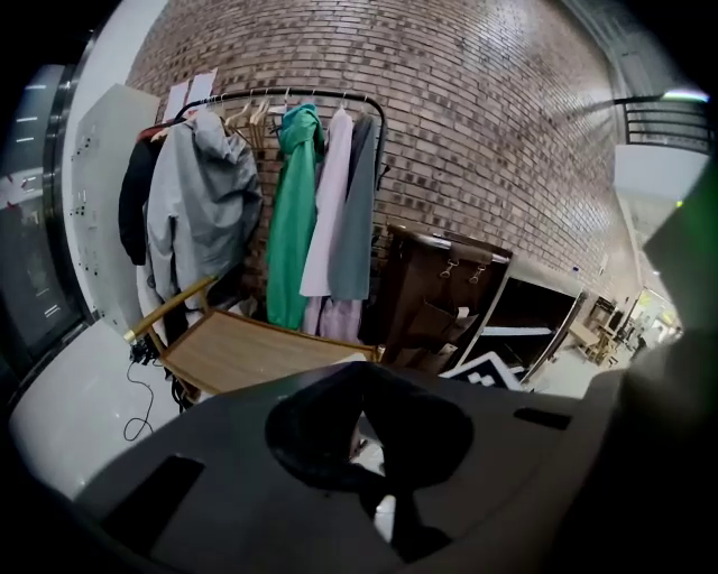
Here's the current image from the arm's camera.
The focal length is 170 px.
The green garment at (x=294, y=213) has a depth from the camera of 41.7 cm.
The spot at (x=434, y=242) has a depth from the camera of 40.8 cm.
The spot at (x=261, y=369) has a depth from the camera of 40.8 cm.
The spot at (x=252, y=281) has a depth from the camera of 93.7 cm.
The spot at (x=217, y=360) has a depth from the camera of 37.9 cm.
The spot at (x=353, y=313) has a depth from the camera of 61.3 cm.
